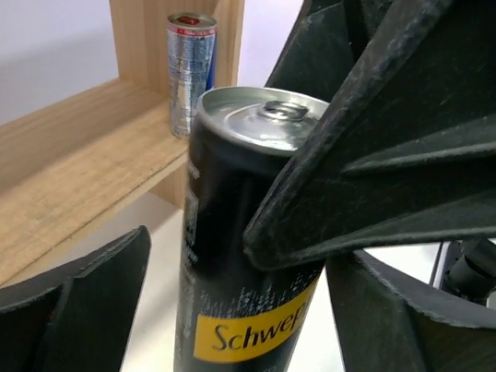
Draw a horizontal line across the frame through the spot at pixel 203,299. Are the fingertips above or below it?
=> above
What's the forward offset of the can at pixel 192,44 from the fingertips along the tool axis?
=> 27.3 centimetres
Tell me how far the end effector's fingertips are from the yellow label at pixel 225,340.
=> 3.9 centimetres
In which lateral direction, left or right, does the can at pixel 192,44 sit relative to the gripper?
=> left
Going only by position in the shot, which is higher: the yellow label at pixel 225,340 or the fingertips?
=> the fingertips
